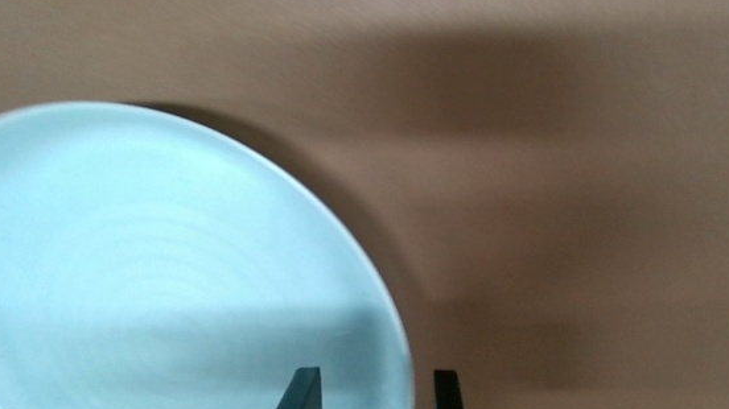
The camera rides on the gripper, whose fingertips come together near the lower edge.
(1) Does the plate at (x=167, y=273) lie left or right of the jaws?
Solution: Looks like left.
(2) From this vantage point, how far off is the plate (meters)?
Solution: Approximately 0.176 meters.
